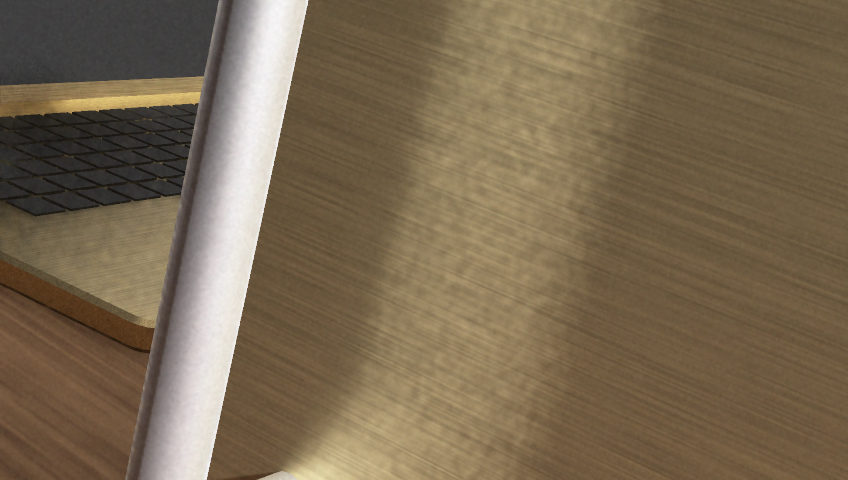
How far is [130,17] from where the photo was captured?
2.584 ft

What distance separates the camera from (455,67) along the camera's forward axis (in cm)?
20.7

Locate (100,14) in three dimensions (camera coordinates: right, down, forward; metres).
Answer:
(-0.169, -0.117, 0.768)

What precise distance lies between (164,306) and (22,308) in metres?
0.330

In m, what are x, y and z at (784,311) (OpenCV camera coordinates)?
(0.045, 0.009, 0.184)

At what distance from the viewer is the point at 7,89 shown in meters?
0.718

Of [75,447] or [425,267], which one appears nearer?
[425,267]

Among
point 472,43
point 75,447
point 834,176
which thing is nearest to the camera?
point 834,176

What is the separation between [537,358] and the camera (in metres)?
0.205

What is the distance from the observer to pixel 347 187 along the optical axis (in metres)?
0.220

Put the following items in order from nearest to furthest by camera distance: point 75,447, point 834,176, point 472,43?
point 834,176 → point 472,43 → point 75,447

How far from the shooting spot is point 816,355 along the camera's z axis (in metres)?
0.183

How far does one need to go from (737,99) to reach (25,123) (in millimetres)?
552

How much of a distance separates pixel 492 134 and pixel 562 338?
30mm

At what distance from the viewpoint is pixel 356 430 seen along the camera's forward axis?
0.734 feet

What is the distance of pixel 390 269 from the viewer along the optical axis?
217 mm

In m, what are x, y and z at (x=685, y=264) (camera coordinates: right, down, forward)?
(0.034, 0.003, 0.191)

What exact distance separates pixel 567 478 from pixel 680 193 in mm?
43

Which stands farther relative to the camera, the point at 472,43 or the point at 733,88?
the point at 472,43

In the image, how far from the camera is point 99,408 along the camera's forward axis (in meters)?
0.446

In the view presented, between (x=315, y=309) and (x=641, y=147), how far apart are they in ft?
0.198

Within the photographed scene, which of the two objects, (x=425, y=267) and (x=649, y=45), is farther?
(x=425, y=267)
